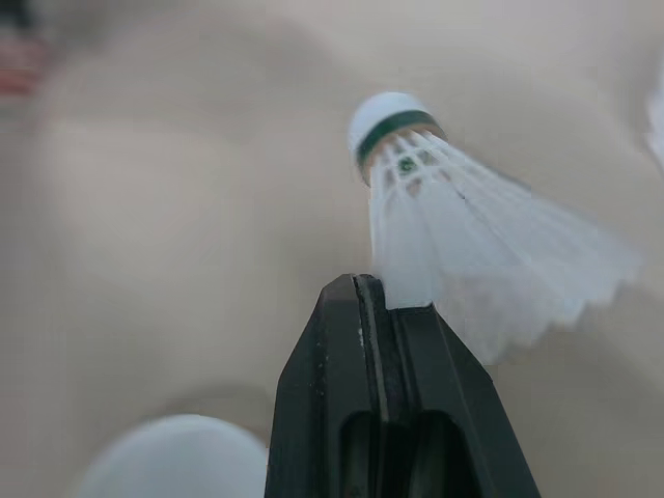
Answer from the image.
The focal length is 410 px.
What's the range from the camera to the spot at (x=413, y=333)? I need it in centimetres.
6.6 cm
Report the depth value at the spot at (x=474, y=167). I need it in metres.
0.100 m
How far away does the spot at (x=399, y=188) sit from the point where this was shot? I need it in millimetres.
96 mm
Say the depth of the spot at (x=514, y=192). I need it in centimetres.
9.4 cm
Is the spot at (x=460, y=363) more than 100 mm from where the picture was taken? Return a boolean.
False
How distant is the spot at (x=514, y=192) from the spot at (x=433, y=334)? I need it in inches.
1.8 in
